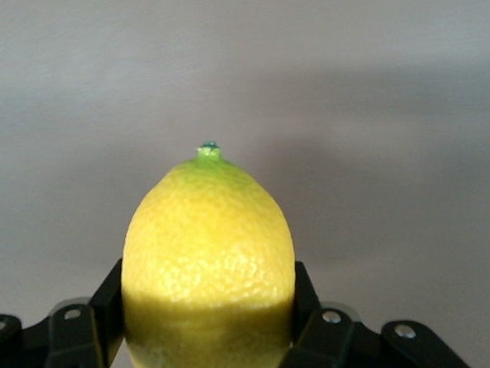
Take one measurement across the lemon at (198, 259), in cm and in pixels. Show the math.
Actual span ≈ 5.8 cm
Edges: (123, 259), (294, 259)
Span in pixels = 294 - 123 = 171 px
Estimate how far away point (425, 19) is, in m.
0.23
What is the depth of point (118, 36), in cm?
23.8
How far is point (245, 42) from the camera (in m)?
0.24
